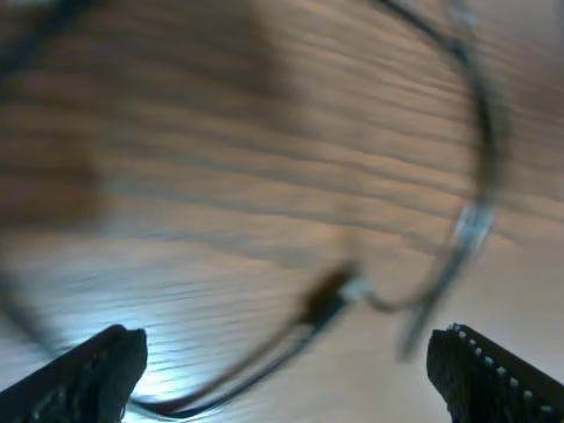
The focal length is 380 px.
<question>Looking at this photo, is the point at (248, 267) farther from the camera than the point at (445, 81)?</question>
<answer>No.</answer>
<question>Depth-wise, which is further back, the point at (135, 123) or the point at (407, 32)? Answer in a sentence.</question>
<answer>Of the point at (135, 123) and the point at (407, 32), the more remote from the camera is the point at (407, 32).</answer>
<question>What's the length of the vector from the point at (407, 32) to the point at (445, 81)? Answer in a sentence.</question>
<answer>The Euclidean distance from the point at (407, 32) to the point at (445, 81) measures 3.6 cm.</answer>
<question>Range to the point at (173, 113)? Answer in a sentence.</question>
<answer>In this image, the depth of the point at (173, 113) is roughly 13.4 cm.</answer>
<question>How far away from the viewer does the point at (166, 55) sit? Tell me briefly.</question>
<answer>The point at (166, 55) sits 13.0 cm from the camera.</answer>
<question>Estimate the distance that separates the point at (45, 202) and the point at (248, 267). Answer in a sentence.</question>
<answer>The actual distance between the point at (45, 202) and the point at (248, 267) is close to 7.5 cm.</answer>
